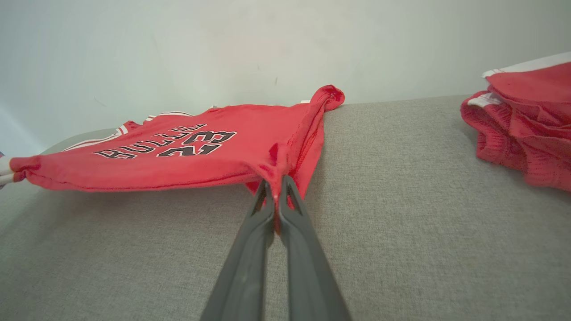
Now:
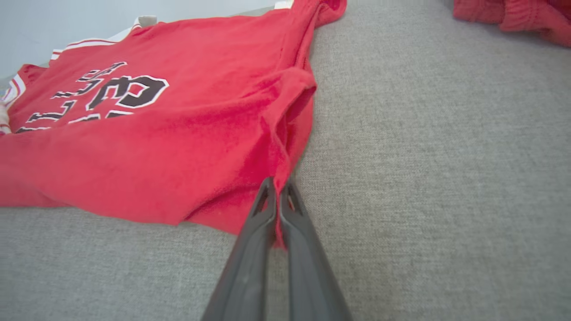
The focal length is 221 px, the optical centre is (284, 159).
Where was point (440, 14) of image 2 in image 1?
[464, 151]
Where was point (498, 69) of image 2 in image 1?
[522, 232]
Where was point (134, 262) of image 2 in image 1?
out of view
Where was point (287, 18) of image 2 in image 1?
[319, 139]
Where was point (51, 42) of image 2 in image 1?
[117, 108]
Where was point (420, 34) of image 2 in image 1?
[443, 176]
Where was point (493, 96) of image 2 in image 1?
[515, 268]
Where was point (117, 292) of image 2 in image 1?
out of view
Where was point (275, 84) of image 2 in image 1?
hidden
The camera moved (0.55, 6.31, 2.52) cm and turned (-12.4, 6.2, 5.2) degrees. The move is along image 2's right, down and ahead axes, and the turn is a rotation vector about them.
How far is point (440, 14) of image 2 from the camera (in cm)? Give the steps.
In image 1: (464, 151)
Lens distortion: too large to triangulate
Depth ≈ 19.5 cm
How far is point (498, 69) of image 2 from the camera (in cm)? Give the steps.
In image 1: (522, 232)
Lens distortion: too large to triangulate
Depth ≈ 14.2 cm
